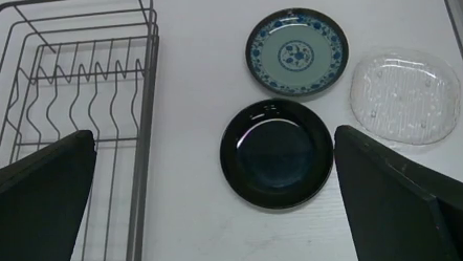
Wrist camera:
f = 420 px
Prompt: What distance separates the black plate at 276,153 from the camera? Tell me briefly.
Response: About 56 cm from the camera.

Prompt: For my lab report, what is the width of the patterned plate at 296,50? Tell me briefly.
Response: Somewhere near 15 cm.

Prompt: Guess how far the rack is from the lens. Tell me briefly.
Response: About 68 cm from the camera.

